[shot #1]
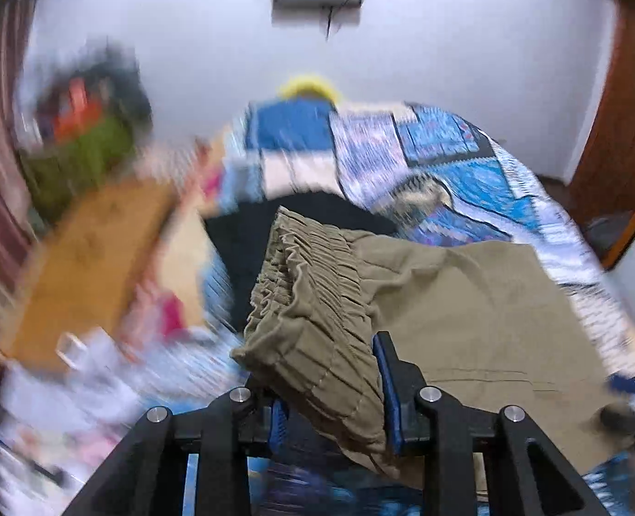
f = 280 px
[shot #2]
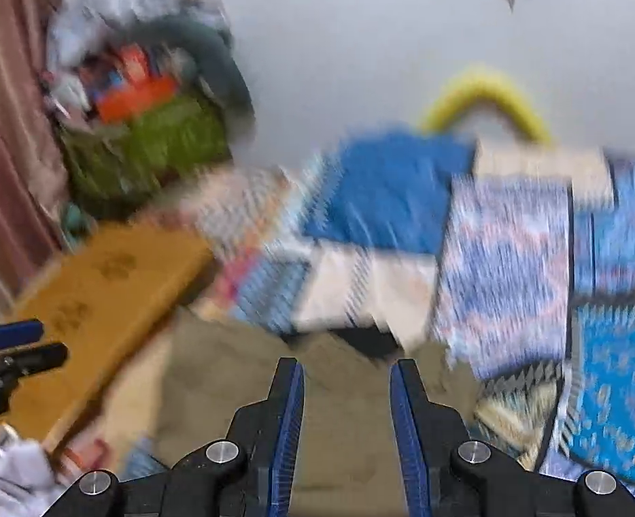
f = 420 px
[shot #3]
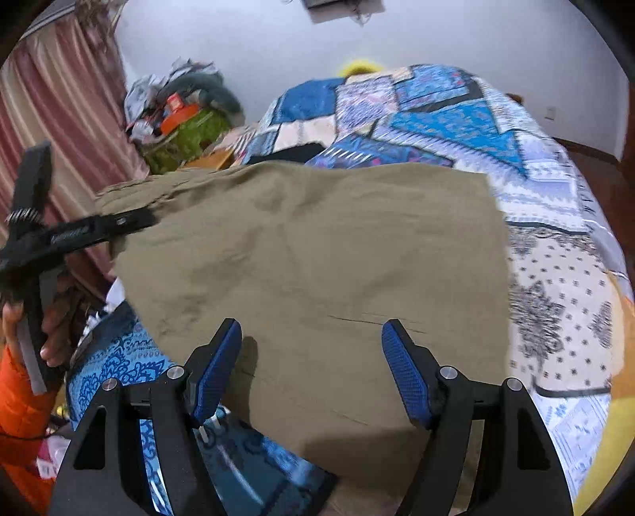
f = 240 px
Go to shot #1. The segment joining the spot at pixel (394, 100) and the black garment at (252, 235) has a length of 130.1cm.
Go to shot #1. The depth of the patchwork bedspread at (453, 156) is 58.4cm.
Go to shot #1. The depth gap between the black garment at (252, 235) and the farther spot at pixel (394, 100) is 87.3cm.
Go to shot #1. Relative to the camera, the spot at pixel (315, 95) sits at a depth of 128.4cm.
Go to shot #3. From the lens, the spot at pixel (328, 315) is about 12.1cm away.
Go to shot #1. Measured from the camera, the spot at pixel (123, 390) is 28.0cm away.
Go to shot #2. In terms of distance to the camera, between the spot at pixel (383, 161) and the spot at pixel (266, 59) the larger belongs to the spot at pixel (266, 59).
